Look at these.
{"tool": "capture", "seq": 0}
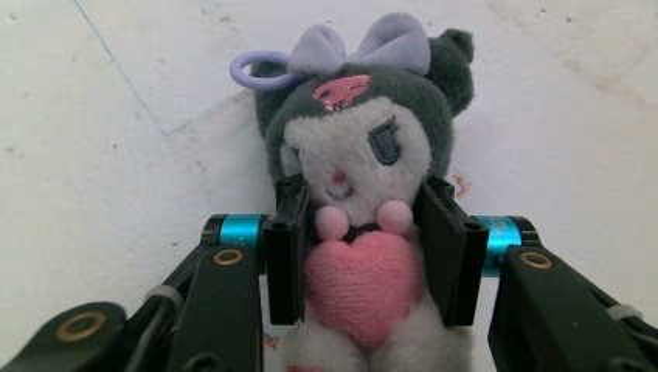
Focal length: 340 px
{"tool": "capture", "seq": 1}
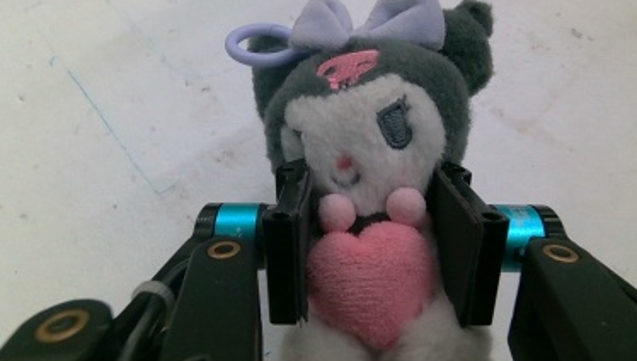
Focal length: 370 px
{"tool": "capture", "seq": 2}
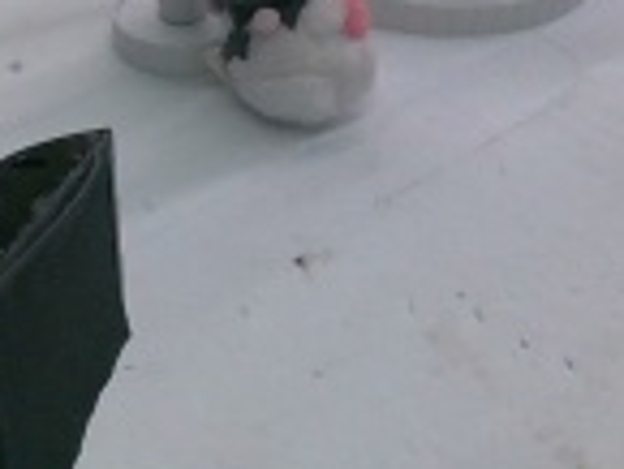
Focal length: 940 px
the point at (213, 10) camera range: 15.1 inches
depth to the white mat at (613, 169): 13.5 inches
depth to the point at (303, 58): 12.8 inches
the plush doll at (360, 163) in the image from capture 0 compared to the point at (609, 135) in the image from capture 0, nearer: the plush doll at (360, 163) in the image from capture 0
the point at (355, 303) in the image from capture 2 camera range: 11.6 inches
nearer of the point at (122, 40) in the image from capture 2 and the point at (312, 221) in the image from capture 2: the point at (312, 221) in the image from capture 2
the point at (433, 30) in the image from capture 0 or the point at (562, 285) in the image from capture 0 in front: the point at (562, 285) in the image from capture 0
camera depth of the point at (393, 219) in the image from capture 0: 3.2 inches
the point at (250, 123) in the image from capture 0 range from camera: 6.2 inches
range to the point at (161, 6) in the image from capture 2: 14.7 inches
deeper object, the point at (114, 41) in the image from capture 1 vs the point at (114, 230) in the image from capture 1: the point at (114, 41) in the image from capture 1
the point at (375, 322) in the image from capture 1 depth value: 3.0 inches
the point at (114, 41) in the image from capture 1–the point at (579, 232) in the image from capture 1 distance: 12.4 inches
